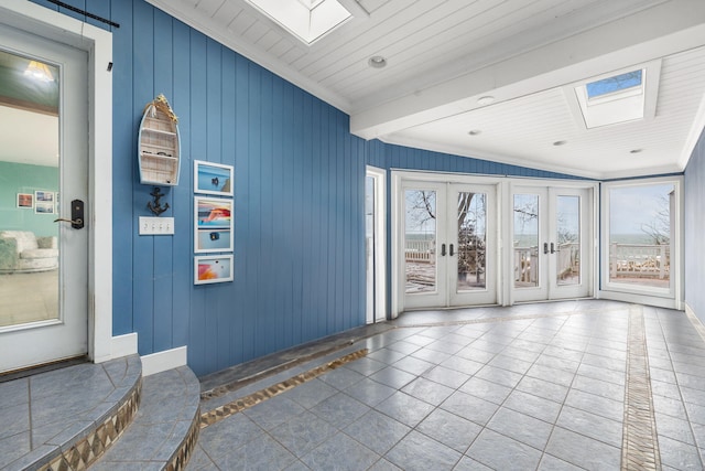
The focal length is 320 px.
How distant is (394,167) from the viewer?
4.54 metres

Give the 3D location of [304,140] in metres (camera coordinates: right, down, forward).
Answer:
(-0.49, -0.96, 3.23)

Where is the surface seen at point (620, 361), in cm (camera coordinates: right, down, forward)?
(254, 119, 301)

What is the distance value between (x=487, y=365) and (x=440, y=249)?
7.89 feet

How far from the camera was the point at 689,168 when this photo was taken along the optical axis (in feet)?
15.6

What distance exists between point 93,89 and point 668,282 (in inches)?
345

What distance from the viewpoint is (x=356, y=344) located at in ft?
11.0

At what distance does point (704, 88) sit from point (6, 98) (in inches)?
207

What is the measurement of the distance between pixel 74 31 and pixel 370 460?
2.94m

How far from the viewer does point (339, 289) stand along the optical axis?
3.70 m

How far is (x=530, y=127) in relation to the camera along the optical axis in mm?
3928

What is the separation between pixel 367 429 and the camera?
1.93 m

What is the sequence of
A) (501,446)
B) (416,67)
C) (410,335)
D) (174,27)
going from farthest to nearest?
(410,335) → (416,67) → (174,27) → (501,446)

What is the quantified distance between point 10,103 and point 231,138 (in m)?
1.26

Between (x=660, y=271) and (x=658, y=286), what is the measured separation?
1.52 feet

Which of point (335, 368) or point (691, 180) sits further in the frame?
point (691, 180)

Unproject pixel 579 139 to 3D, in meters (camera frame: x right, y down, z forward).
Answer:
(3.06, -1.29, 4.26)

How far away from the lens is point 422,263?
16.5 feet

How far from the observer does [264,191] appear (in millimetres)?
2859

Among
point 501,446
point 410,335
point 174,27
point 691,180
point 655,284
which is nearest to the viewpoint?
point 501,446

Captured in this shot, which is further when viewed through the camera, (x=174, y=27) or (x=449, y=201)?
(x=449, y=201)

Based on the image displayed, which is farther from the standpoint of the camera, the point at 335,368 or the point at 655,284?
the point at 655,284

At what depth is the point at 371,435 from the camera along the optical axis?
1874 millimetres
